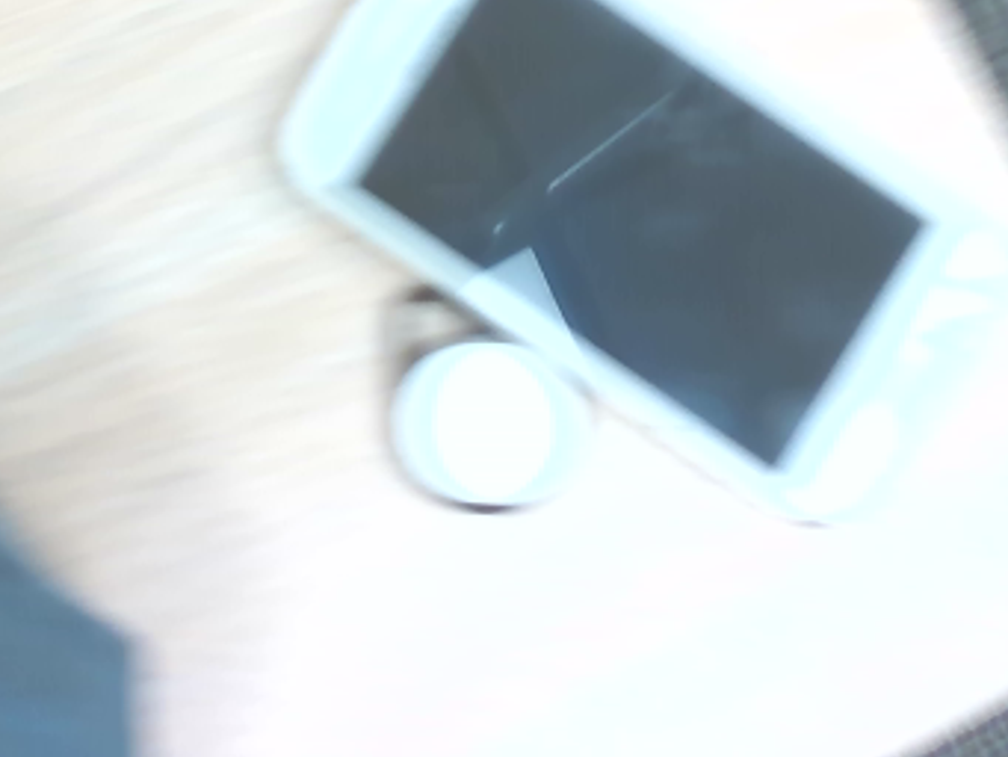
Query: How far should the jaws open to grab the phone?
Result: 6.8 centimeters.
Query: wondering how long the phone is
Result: 13.4 centimeters.
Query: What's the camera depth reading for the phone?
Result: 34.2 centimeters.
